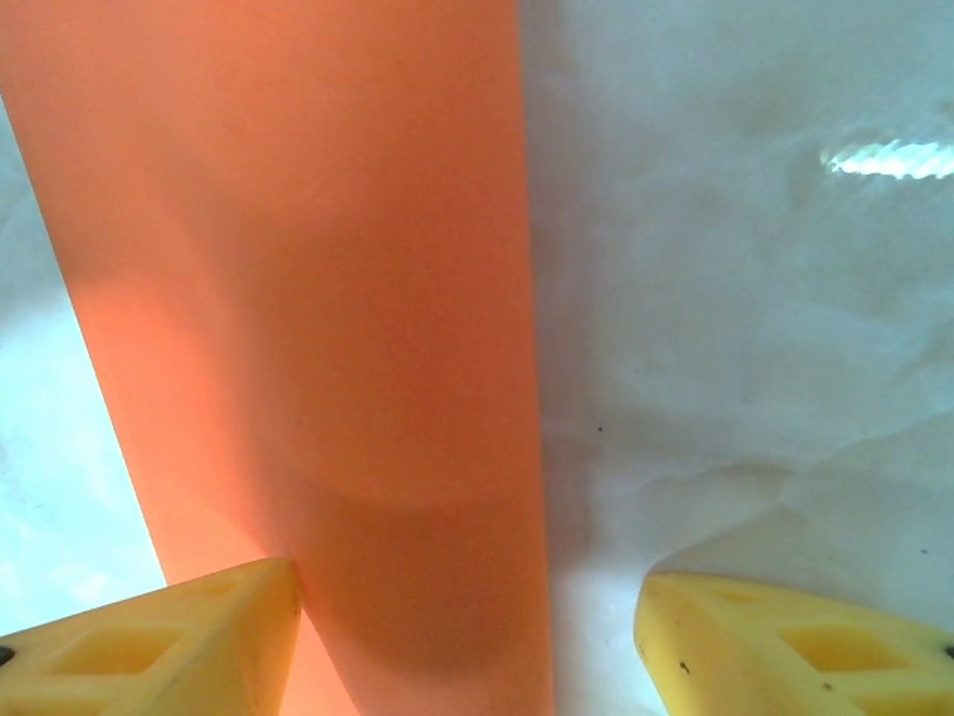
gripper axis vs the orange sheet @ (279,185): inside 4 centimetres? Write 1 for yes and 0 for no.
0
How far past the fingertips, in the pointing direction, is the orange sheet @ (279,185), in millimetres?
Looking down the gripper's axis, the fingertips are behind the orange sheet @ (279,185) by 5 millimetres.
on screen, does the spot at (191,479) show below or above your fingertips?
The spot at (191,479) appears above the fingertips in the picture.
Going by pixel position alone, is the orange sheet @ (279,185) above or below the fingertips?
The orange sheet @ (279,185) appears above the fingertips in the photo.
